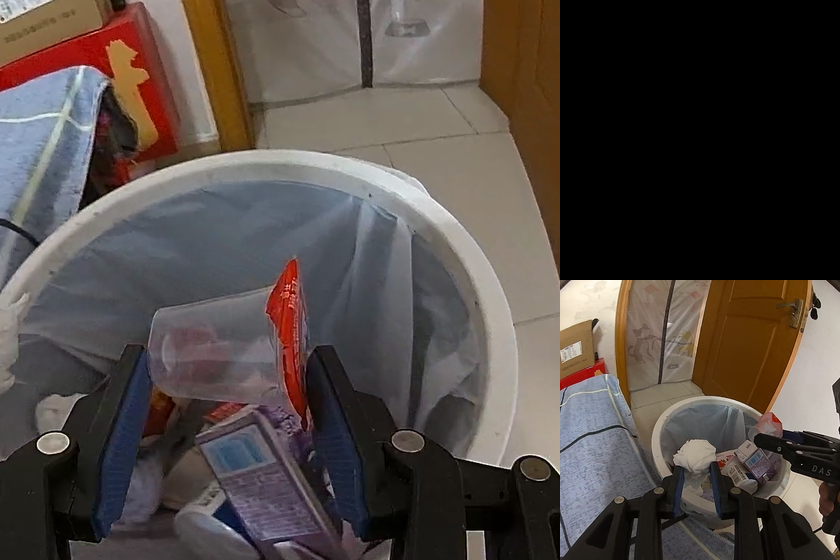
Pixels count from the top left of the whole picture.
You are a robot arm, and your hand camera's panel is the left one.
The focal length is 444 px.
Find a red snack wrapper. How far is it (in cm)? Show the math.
Position in the image: (290, 333)
Opposite edges: (282, 272), (295, 411)
Size in the image = sqrt((295 - 282)**2 + (411 - 272)**2) = 140 px
Physical size ~ 3.4 cm
Depth = focal length * physical size / size in the image = 444 * 3.4 / 140 = 10.8 cm
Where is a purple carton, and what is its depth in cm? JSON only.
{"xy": [276, 491], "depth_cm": 13.4}
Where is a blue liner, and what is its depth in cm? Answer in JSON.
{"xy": [373, 254], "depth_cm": 22.6}
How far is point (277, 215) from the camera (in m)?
0.26
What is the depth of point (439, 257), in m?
0.18
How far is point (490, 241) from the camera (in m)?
0.80
